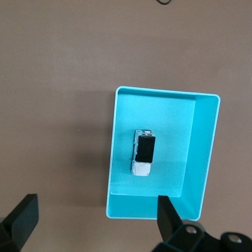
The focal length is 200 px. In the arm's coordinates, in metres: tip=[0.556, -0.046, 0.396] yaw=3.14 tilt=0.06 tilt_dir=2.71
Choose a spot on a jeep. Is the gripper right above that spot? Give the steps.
Jeep: at (144, 152)
Spot straight below the gripper: (100, 128)
Error right in the picture ≈ 0.112 m
Error up in the picture ≈ -0.057 m
Picture right, in the arm's axes = (cos(yaw), sin(yaw)) = (cos(3.14), sin(3.14)) = (-1.000, 0.002)
Picture up, in the arm's axes = (-sin(yaw), cos(yaw)) = (-0.002, -1.000)
Move = error right * picture right + error up * picture up = 0.112 * (-1.000, 0.002) + (-0.057) * (-0.002, -1.000) = (-0.112, 0.057) m
Goal = tip + move = (0.556, -0.046) + (-0.112, 0.057) = (0.444, 0.011) m
Distance to move = sqrt((-0.112)^2 + 0.057^2) = 0.126 m
Lined up (within 0.02 m)? 0.126 >= 0.02, so no
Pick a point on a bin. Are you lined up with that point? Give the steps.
Bin: at (203, 152)
Spot straight below the gripper: (100, 128)
Error right in the picture ≈ 0.258 m
Error up in the picture ≈ -0.056 m
Picture right, in the arm's axes = (cos(yaw), sin(yaw)) = (cos(3.14), sin(3.14)) = (-1.000, 0.002)
Picture up, in the arm's axes = (-sin(yaw), cos(yaw)) = (-0.002, -1.000)
Move = error right * picture right + error up * picture up = 0.258 * (-1.000, 0.002) + (-0.056) * (-0.002, -1.000) = (-0.258, 0.057) m
Goal = tip + move = (0.556, -0.046) + (-0.258, 0.057) = (0.298, 0.011) m
Distance to move = sqrt((-0.258)^2 + 0.057^2) = 0.264 m
Lined up (within 0.02 m)? 0.264 >= 0.02, so no
